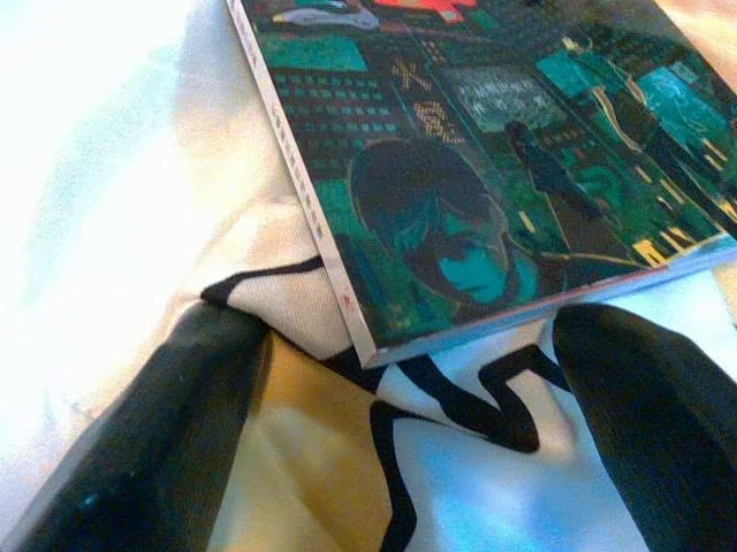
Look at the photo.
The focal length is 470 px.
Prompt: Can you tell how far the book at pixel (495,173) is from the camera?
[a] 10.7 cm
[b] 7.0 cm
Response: [a] 10.7 cm

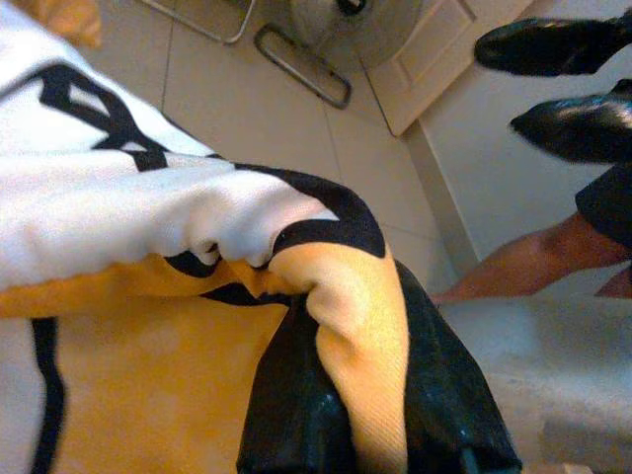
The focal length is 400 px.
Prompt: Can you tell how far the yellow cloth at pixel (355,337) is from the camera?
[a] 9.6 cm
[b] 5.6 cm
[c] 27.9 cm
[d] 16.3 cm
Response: [b] 5.6 cm

